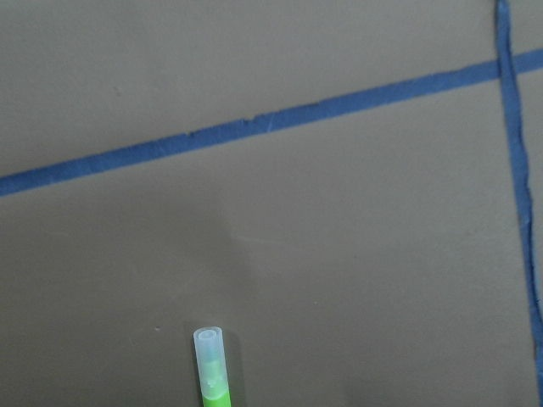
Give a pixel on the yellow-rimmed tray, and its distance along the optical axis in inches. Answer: The camera can't see the yellow-rimmed tray from here.
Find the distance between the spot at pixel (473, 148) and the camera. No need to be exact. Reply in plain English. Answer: It's 8 in away.
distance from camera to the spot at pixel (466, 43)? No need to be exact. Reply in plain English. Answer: Its depth is about 8 in.
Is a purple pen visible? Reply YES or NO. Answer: NO.
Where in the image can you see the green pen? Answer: (213, 368)
